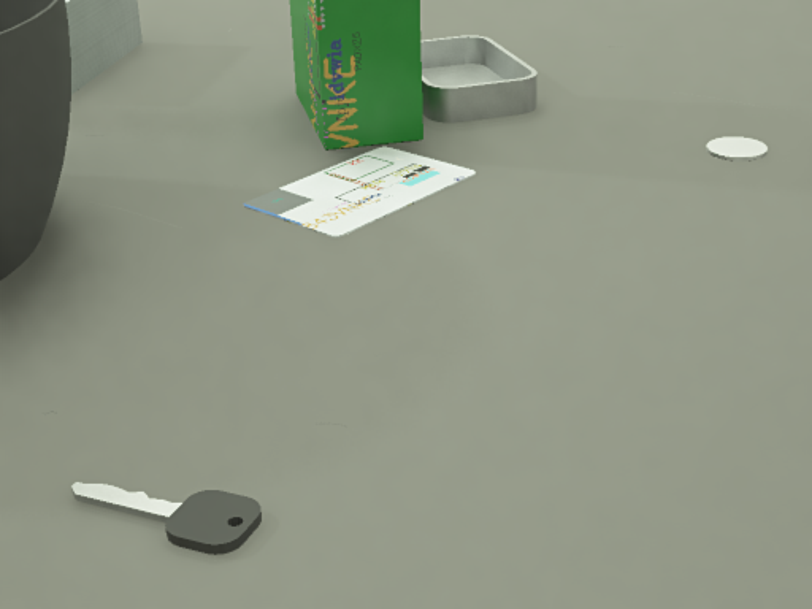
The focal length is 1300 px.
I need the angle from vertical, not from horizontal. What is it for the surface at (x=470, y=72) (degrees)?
90
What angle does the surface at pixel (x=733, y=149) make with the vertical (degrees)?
88
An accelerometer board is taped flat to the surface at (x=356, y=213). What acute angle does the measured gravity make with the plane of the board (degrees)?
90
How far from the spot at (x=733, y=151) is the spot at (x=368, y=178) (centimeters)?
15.7
